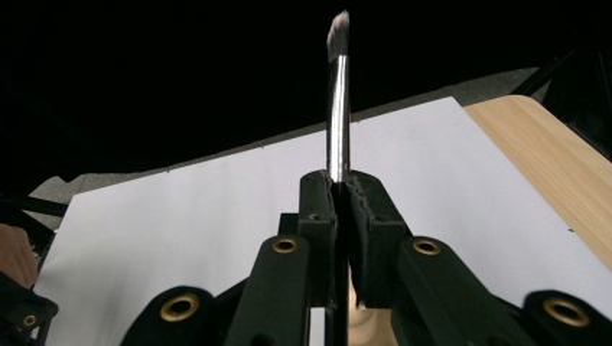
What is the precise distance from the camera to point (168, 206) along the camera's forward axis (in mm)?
363

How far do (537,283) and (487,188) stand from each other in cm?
9.4

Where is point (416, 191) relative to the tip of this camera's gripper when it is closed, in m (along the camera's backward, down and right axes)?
(-0.202, 0.012, 0.102)

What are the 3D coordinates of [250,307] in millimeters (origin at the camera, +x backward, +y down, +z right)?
(-54, 23, -9)

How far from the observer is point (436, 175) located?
0.322 metres

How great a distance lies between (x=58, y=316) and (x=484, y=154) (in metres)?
0.452

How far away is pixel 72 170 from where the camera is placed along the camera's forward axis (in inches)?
45.29

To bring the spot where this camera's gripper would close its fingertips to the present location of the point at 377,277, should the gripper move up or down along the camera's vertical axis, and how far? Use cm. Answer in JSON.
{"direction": "down", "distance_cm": 1.9}

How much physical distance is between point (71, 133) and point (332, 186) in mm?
1192

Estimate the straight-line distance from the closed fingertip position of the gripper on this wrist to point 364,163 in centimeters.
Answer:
24.7

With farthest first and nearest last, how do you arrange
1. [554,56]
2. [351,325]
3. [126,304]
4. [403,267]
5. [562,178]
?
1. [554,56]
2. [562,178]
3. [126,304]
4. [351,325]
5. [403,267]

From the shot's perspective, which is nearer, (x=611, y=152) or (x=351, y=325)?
(x=351, y=325)

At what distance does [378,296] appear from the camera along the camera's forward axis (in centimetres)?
7.7

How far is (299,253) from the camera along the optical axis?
2.68 inches

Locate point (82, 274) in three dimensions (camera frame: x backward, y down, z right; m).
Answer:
(-0.324, 0.106, -0.232)

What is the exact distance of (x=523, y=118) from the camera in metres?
0.380

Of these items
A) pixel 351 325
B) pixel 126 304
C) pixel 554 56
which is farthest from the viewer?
pixel 554 56

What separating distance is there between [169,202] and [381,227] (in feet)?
1.127

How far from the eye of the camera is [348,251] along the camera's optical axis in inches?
3.56

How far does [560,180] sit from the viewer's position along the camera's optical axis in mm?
317

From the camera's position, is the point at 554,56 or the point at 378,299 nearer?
the point at 378,299

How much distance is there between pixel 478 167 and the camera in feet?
1.043

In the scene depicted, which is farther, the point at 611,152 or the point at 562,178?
the point at 611,152

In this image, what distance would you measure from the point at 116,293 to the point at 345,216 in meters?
0.304

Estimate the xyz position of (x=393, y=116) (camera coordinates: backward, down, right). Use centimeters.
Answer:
(-39.2, -7.1, 10.9)

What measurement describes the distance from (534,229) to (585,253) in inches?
1.38

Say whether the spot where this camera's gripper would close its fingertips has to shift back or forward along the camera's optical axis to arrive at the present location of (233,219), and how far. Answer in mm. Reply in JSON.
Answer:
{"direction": "forward", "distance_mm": 222}
